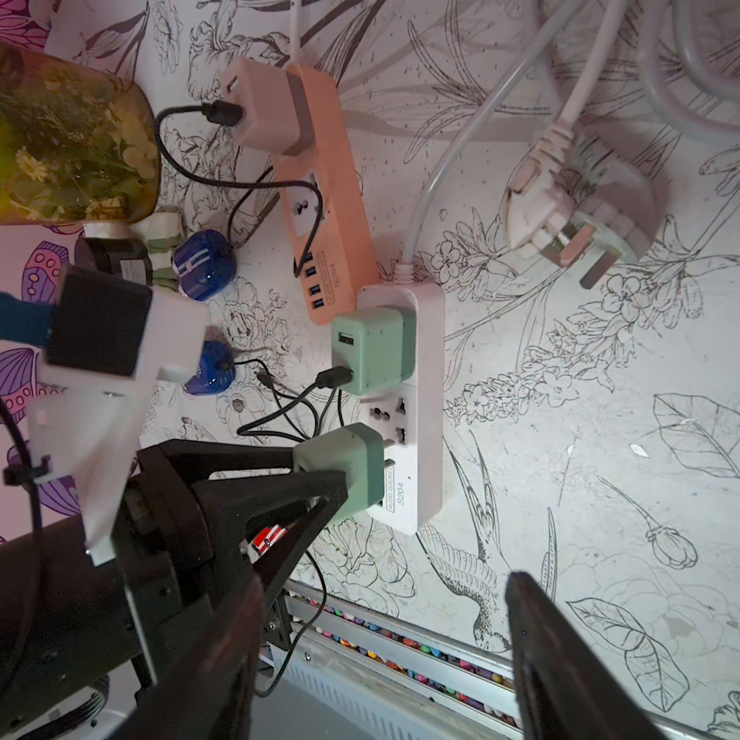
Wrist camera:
What's the left-right, up-down, front-back correction to get the jaws on the loose white plug near <540, 200>? I need it in cm. Answer: My fingers reach the loose white plug near <540, 200> once I move 7.1 cm right, 6.4 cm up and 14.2 cm forward.
what sideways move puts the gripper in line with the orange power strip near <324, 192>? I need it in cm. Answer: The TCP must translate sideways to align with the orange power strip near <324, 192>, by 4.1 cm left.
Compute the distance along the gripper's forward axis from the finger tips to the orange power strip near <324, 192>. I need it in cm. Answer: The remaining forward travel before the fingers are even with the orange power strip near <324, 192> is 23.1 cm.
The white power strip near <427, 358> closer than 10 cm to the fingertips? Answer: No.
How much do I need to move up or down, in my own frame, to center the gripper on the orange power strip near <324, 192>? I need it in cm. Answer: In the end effector frame, the vertical misalignment between the approach axis and the orange power strip near <324, 192> is 5.9 cm up.
